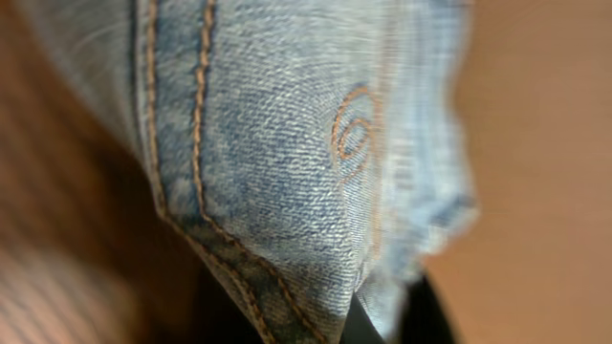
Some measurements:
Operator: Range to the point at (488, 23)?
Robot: Estimated at 9.2 in.
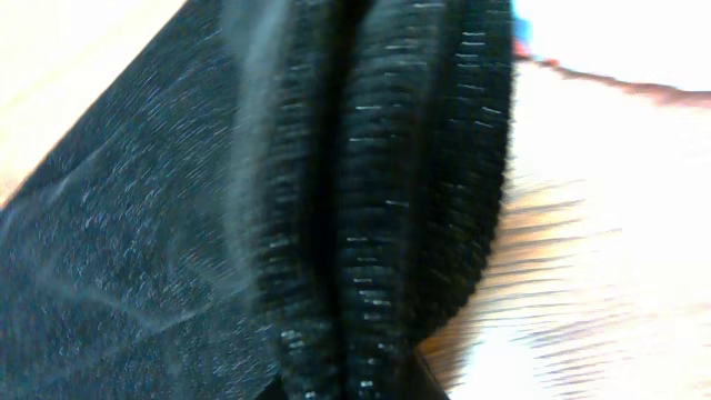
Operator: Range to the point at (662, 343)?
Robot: Estimated at 6.9 in.
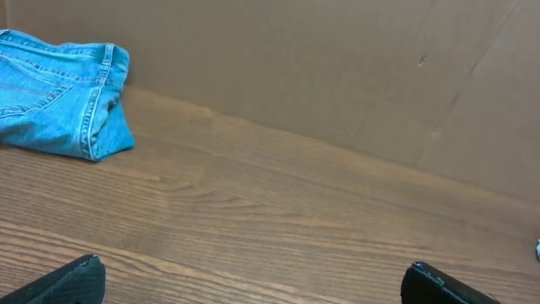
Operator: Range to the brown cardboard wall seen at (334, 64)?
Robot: Estimated at 22.9 in.
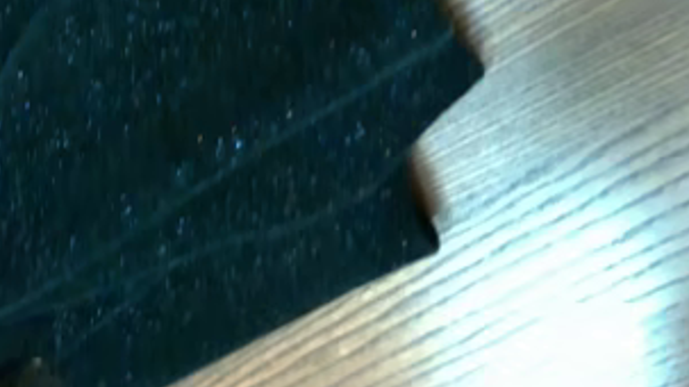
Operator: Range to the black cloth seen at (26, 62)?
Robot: Estimated at 13.1 in.
